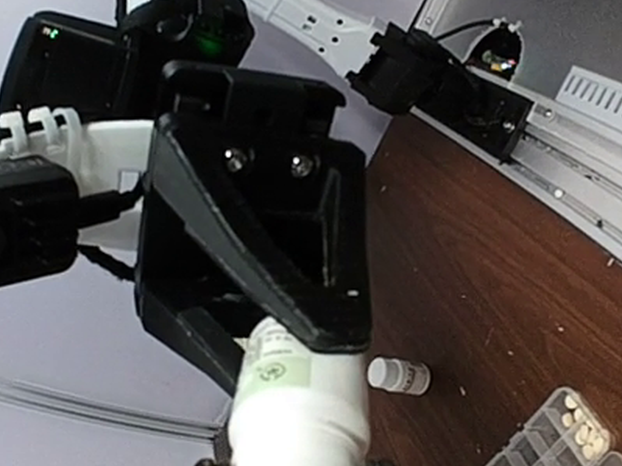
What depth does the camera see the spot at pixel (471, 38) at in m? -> 0.600 metres
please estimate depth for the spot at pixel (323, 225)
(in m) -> 0.151 metres
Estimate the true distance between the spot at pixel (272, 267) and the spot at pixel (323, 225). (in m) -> 0.034 metres
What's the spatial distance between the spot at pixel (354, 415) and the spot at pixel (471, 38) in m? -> 0.604 metres
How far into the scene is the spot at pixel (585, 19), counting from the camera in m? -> 0.438 metres
